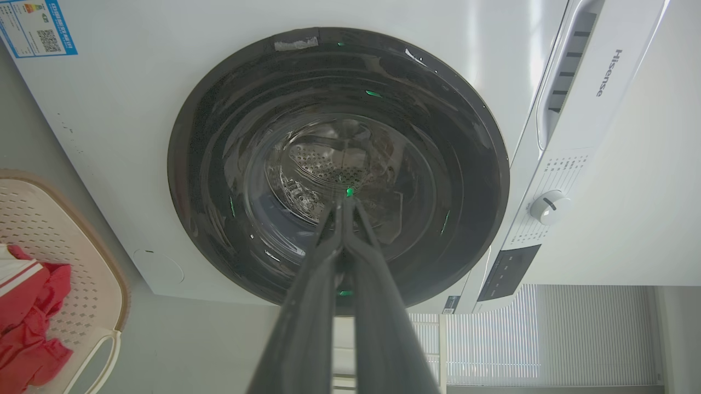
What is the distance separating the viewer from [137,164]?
44.0 centimetres

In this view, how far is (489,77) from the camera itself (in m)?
0.334

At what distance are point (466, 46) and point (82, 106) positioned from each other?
0.559m

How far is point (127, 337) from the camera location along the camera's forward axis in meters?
0.566

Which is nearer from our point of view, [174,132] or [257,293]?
[174,132]

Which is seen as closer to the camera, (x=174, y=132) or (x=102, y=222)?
(x=174, y=132)

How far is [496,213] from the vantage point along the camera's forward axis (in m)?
0.397

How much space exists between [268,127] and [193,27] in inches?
5.90

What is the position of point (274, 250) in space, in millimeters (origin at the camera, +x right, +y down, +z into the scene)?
(-140, 115, 497)

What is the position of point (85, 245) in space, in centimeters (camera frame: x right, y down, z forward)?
(-37.6, 8.2, 36.4)

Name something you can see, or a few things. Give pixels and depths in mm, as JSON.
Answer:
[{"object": "basket", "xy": [82, 256], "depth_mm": 376}]

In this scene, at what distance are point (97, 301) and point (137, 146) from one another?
0.843ft

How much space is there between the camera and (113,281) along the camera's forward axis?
402 millimetres

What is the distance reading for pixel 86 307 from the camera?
409 mm

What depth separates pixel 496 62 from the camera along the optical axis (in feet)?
1.064

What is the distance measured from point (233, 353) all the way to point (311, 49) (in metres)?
1.160

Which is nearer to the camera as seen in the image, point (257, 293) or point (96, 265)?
point (96, 265)

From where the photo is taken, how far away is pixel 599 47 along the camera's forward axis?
31.3 cm
